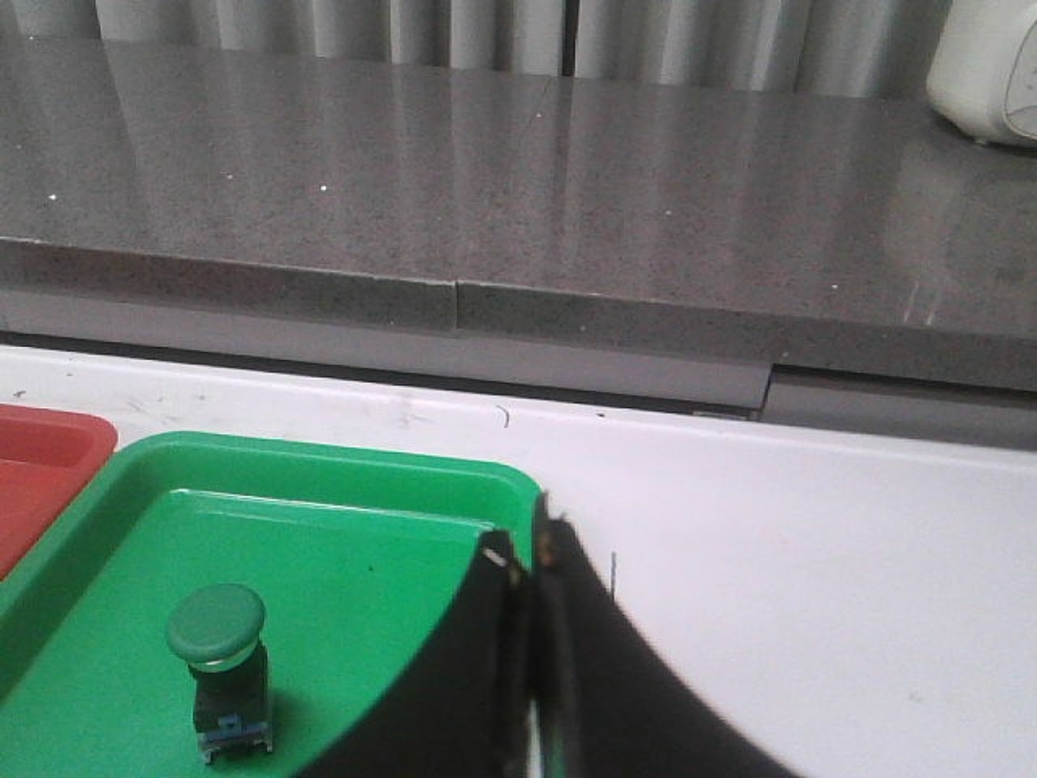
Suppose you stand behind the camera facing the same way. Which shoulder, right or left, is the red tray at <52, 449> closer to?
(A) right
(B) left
(B) left
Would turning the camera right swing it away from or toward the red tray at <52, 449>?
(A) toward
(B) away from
(B) away from
